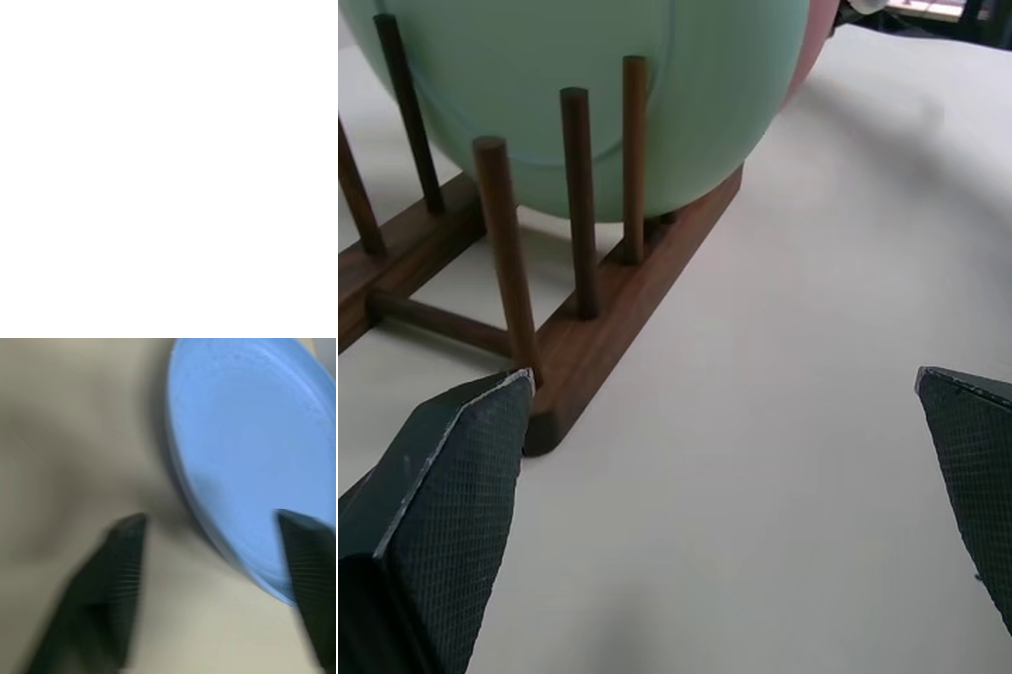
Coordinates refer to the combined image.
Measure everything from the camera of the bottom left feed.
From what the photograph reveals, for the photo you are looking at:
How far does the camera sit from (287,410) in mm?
214

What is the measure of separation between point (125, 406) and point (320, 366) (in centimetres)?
17.6

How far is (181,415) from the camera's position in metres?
0.148

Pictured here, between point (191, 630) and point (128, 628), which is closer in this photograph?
point (128, 628)

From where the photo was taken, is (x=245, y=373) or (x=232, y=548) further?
(x=245, y=373)

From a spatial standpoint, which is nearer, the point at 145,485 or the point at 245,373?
the point at 145,485

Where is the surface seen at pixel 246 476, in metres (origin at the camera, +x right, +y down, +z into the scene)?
(0.048, -0.018, 0.167)

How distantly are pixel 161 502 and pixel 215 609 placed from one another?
0.060m

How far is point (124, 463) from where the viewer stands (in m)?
0.135

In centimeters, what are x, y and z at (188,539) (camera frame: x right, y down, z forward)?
(1.1, 1.8, 14.2)

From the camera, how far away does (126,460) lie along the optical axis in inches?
5.37

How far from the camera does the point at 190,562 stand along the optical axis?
0.137 m

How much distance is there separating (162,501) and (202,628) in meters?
0.064

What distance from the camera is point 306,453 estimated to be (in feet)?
0.699

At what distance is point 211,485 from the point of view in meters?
0.146

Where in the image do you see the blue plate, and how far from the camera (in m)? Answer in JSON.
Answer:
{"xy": [272, 458], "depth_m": 0.187}

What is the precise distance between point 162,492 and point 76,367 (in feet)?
0.244

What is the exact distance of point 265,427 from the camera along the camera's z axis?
0.630ft
